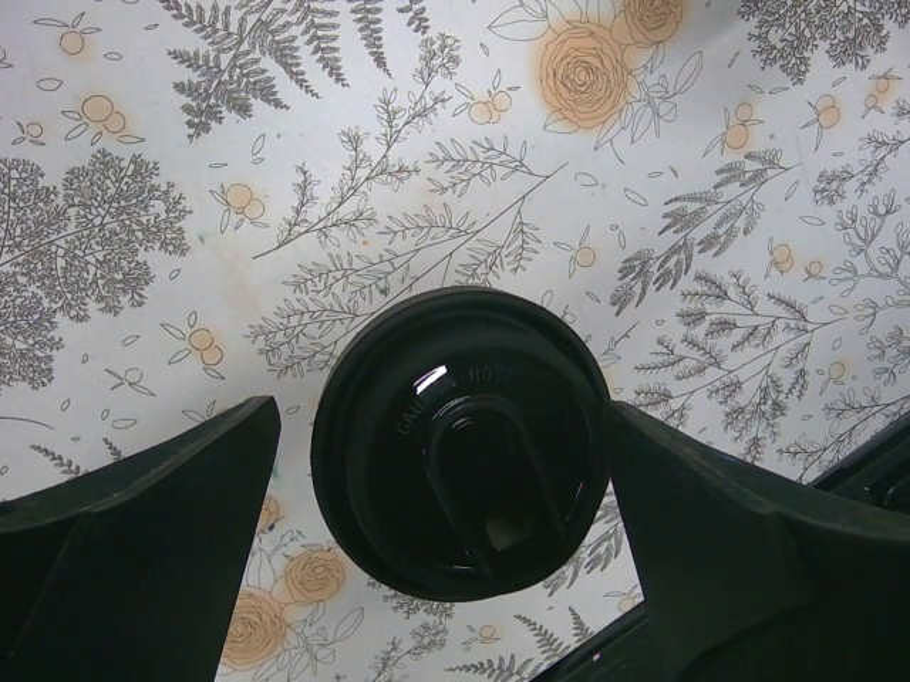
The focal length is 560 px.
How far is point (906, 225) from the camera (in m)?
0.27
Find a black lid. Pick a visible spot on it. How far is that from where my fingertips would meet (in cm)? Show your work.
Where the fingertips would meet: at (438, 413), depth ≈ 14.9 cm
Black lid: at (459, 458), depth ≈ 14.1 cm
Forward = object depth - fingertip depth = 14.1 - 14.9 = -0.8 cm
Right of the fingertips ≈ 0.5 cm
Down from the fingertips ≈ 1.0 cm
Straight-line distance = √(forward² + right² + down²) = √((-0.8)² + 0.5² + 1.0²) = 1.4 cm
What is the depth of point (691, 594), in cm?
9.7
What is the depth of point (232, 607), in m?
0.12
